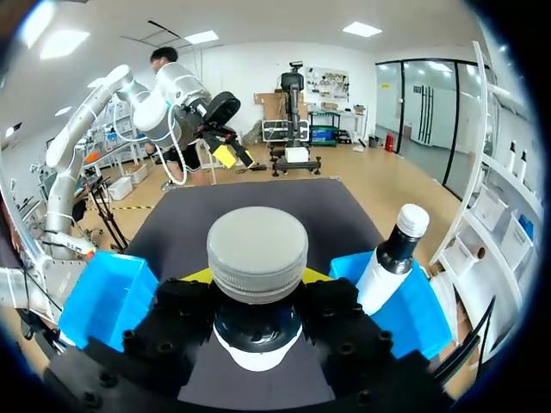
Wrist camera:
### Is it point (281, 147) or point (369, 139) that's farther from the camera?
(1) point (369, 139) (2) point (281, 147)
(1)

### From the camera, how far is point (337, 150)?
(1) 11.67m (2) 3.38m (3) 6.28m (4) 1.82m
(2)

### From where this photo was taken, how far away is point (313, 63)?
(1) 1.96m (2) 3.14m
(2)

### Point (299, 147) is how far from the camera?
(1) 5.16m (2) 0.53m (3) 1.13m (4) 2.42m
(4)

